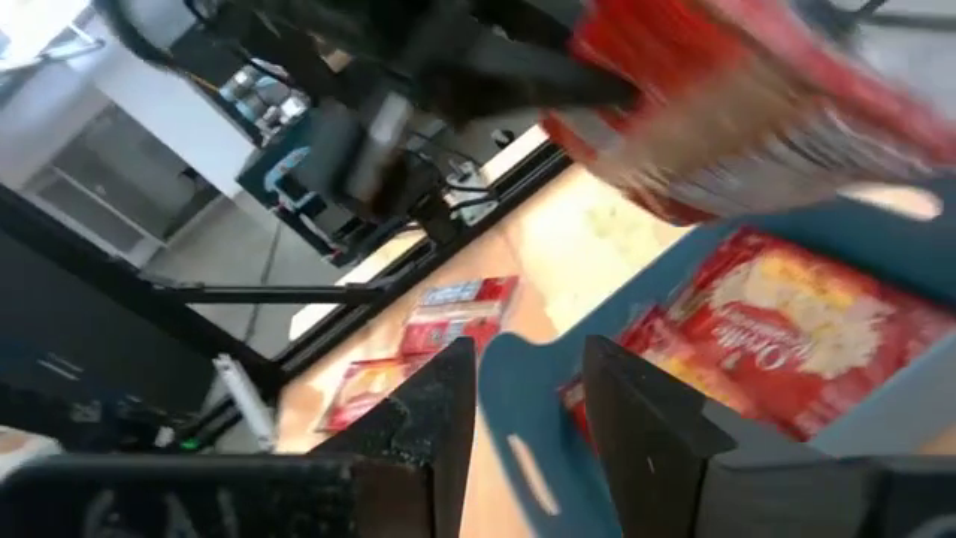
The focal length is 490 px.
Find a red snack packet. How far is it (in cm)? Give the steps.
Position in the image: (795, 322)
Opposite edges: (748, 393), (851, 268)
Apparent span = √((851 − 748)² + (393 − 268)²) = 162 px
Real span ≈ 9.8 cm
Depth = focal length × real span ÷ apparent span = 490 × 9.8 ÷ 162 = 29.6 cm
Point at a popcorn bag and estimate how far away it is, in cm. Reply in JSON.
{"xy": [765, 121], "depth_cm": 14.4}
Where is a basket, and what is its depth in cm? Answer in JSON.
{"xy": [898, 247], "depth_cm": 28.4}
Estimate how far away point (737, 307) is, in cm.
32.1
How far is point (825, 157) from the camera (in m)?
0.143
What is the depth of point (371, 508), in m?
0.039
